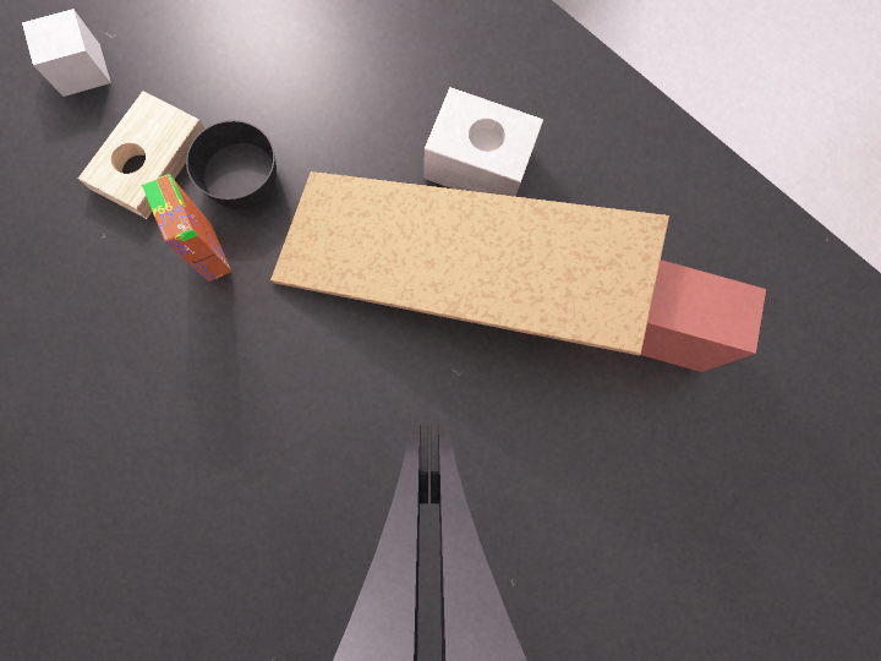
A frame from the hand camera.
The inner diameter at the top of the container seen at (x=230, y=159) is 0.058 m.
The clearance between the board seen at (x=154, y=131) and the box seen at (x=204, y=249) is 0.032 m.
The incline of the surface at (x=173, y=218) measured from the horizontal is 0 deg.
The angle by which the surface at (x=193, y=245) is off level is 90 deg.
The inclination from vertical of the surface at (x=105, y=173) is 89 deg.
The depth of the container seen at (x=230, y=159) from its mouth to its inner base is 0.022 m.
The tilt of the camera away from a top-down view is 13 deg.
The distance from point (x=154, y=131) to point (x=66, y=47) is 0.081 m.
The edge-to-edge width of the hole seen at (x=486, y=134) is 0.025 m.
